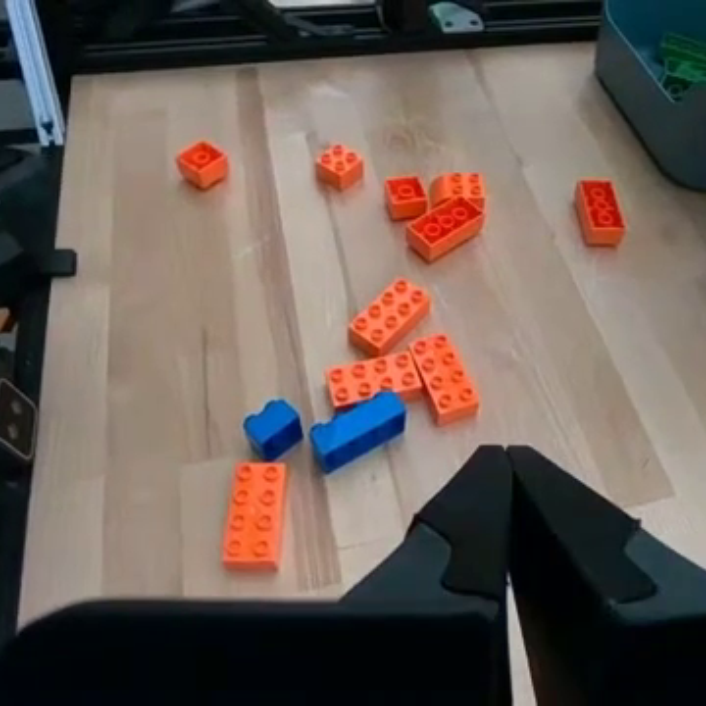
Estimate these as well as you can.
1. If the orange brick @ 257,497's image x-coordinate (increasing rightward) were mistakenly reported using the blue block @ 365,424's, would the value be too small or too large?
too large
2. To avoid crossing, the arm entering from the image's right edge should take which object, the blue block @ 365,424 or the orange brick @ 257,497?
the blue block
